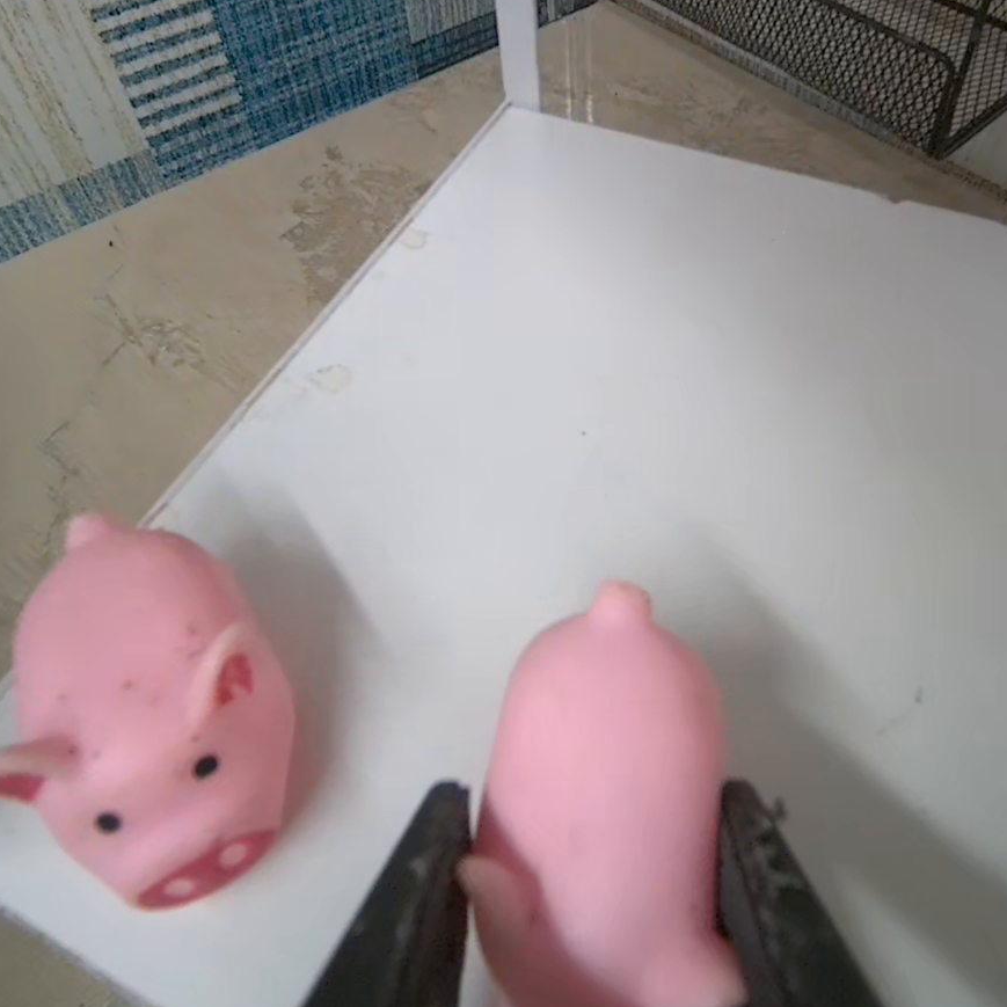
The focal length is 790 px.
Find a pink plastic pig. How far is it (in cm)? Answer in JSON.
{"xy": [153, 683], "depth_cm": 9.8}
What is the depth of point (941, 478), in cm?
14.6
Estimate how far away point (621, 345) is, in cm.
16.9
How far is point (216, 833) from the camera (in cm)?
9.7
